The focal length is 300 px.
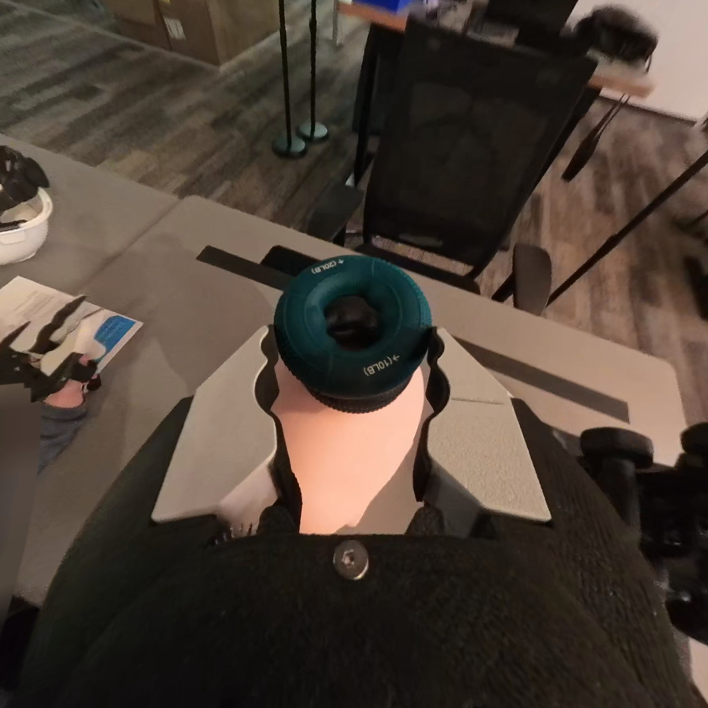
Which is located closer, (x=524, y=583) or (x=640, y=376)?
(x=524, y=583)

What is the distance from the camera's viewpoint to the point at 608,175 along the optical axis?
2.48 meters

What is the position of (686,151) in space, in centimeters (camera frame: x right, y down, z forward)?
(321.8, -196.5, 287.5)

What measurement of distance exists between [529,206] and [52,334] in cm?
259.7

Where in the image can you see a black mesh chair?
(460, 153)

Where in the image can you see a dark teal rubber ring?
(318, 306)

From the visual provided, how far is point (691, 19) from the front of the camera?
8.598ft

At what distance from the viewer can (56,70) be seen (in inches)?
87.82

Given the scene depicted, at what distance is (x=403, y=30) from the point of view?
1218 millimetres

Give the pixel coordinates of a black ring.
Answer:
[356, 400]

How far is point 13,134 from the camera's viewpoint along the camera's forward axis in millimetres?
1825

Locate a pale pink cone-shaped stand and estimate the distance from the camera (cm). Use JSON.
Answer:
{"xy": [344, 460], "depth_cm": 19.7}

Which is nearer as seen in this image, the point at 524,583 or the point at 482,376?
the point at 524,583

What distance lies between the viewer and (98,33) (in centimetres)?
258.9

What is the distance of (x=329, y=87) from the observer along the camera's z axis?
2637 mm

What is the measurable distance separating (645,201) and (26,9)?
5.54 m

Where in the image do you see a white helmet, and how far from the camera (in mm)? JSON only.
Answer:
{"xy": [23, 229], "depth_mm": 538}

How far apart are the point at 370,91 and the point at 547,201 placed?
4.854 ft

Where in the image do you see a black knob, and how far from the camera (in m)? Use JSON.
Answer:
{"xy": [350, 320], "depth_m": 0.150}

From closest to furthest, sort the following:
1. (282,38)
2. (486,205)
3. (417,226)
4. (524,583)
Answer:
(524,583)
(486,205)
(417,226)
(282,38)

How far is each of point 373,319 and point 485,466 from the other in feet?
0.30

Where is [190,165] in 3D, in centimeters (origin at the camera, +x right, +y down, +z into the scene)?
(-104.0, -119.4, 188.5)

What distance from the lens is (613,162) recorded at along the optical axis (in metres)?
2.60
